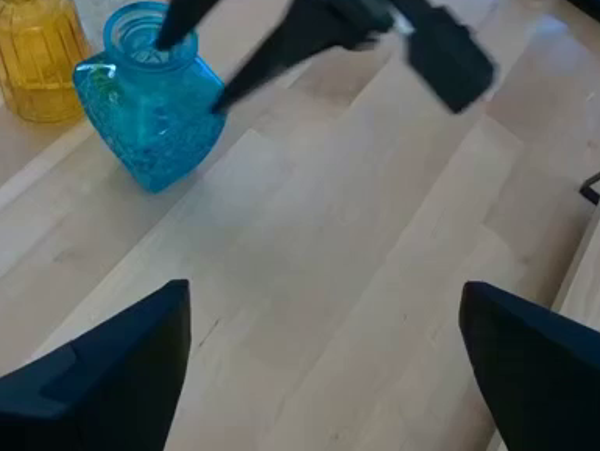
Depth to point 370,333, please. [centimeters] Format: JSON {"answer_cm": 35.1}
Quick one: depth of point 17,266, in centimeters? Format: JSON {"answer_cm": 31.1}
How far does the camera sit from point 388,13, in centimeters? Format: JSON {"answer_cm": 17.2}
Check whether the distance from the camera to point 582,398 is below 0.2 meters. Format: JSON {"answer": true}
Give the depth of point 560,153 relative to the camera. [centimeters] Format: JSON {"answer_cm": 45.8}
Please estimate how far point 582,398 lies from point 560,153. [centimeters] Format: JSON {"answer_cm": 44.1}
